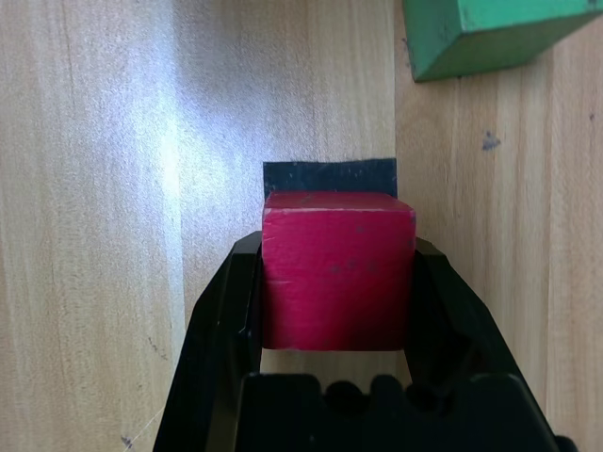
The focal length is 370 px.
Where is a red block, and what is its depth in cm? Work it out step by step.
Location: (336, 279)
Endpoints: (263, 271), (411, 271)
Apparent size = 411 - 263 = 148 px
Actual size: about 4.0 cm
Distance = focal length * actual size / apparent size = 370 * 4.0 / 148 = 10.0 cm
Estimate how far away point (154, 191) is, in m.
0.14
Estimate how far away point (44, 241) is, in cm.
14.3
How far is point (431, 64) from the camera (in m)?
0.12
